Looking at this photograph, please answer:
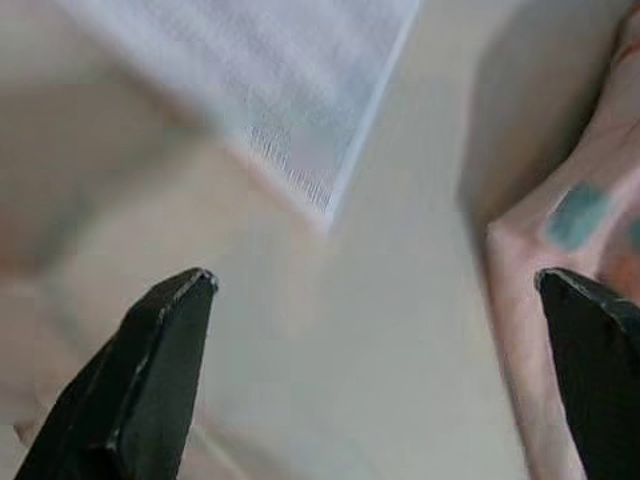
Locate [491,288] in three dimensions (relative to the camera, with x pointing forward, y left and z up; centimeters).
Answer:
(27.5, -8.7, -2.5)

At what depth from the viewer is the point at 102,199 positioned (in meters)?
0.136

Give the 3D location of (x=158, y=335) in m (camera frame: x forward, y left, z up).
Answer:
(0.083, 0.024, -0.014)

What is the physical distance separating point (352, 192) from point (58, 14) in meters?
0.113

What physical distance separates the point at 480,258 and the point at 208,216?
0.164m

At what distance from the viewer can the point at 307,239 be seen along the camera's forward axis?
0.616 ft

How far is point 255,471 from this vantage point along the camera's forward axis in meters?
0.197

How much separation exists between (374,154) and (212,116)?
0.078 m

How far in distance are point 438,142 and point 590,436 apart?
0.175 metres

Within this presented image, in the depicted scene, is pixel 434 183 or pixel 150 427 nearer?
pixel 150 427

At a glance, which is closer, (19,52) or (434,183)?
(19,52)

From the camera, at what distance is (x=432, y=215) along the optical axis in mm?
243

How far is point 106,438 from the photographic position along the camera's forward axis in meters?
0.068

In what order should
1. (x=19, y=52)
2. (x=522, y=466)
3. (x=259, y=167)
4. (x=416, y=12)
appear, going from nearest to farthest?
1. (x=19, y=52)
2. (x=259, y=167)
3. (x=416, y=12)
4. (x=522, y=466)

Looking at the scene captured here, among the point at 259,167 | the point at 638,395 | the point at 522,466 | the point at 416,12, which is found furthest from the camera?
the point at 522,466

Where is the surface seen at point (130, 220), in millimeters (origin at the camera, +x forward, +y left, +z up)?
(141, 49, 5)

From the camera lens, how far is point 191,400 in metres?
0.101

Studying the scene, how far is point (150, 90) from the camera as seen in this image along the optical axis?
0.458 ft

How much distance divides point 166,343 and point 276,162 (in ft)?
0.324

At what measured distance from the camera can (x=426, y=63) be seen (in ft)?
0.773

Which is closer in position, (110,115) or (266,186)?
(110,115)

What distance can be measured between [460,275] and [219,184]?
0.145 meters

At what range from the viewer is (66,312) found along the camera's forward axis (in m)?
0.145
